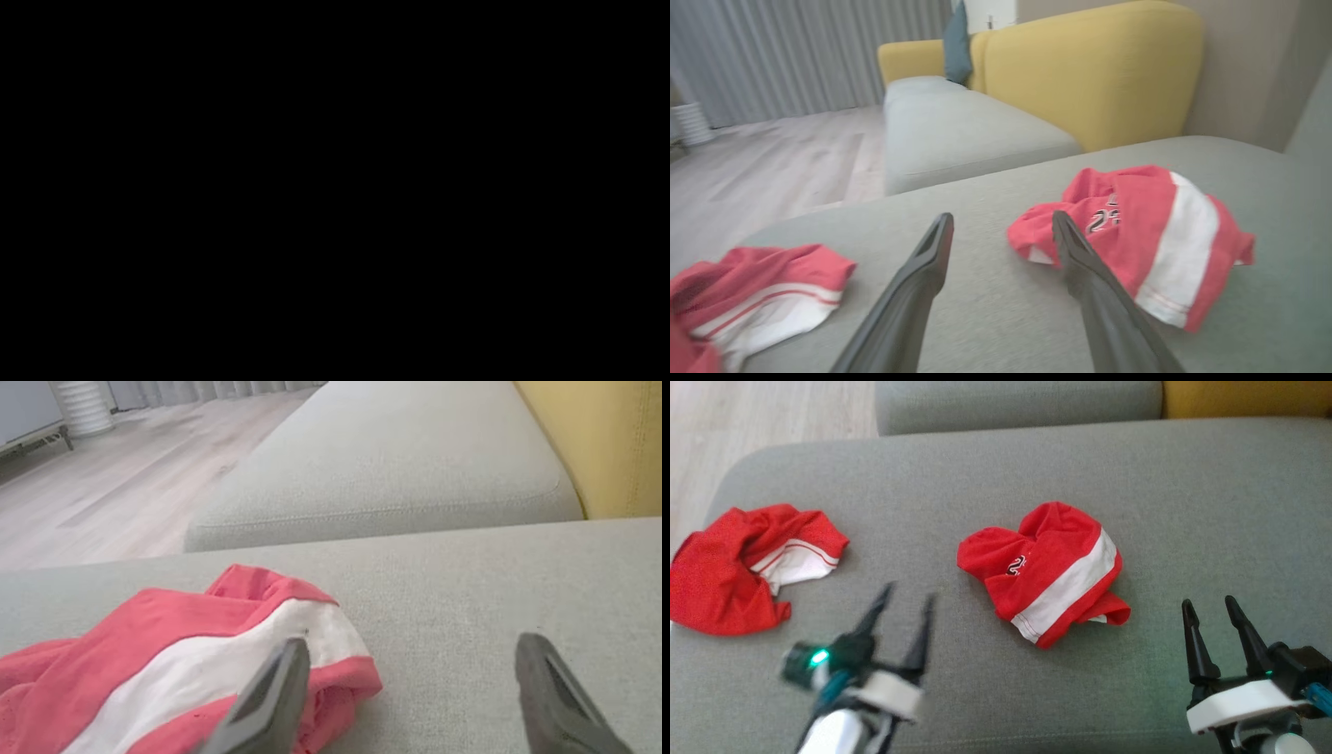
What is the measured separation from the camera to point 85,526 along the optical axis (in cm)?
192.6

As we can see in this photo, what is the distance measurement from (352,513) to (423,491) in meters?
0.099

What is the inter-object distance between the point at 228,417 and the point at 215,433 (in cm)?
42.3

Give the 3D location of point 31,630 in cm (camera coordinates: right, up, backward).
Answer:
(-24.7, -5.4, -45.8)

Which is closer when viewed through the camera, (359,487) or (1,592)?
(1,592)

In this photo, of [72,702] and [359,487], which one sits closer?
[72,702]

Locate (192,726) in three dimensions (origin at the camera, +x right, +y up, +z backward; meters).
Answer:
(-0.051, -0.060, -0.197)

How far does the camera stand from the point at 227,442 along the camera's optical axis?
270.1cm

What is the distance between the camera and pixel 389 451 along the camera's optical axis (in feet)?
2.557

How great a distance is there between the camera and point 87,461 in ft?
9.339

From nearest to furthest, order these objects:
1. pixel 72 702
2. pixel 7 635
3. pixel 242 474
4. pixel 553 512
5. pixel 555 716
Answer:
pixel 555 716 → pixel 72 702 → pixel 7 635 → pixel 553 512 → pixel 242 474

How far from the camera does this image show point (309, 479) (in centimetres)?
75.7

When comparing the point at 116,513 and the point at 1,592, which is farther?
the point at 116,513

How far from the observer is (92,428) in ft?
11.244

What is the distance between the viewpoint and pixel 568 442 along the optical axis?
740mm

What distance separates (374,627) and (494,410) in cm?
73.9

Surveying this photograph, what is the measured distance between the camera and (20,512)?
7.330 feet

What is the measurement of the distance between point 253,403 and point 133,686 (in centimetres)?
357.8

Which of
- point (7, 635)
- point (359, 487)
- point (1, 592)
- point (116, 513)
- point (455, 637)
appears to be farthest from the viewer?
point (116, 513)

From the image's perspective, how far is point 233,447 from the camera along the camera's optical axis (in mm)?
2598

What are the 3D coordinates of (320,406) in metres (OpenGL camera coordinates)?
(-0.019, 0.365, -1.218)

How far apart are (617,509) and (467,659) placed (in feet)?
1.351

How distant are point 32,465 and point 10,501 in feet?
2.262
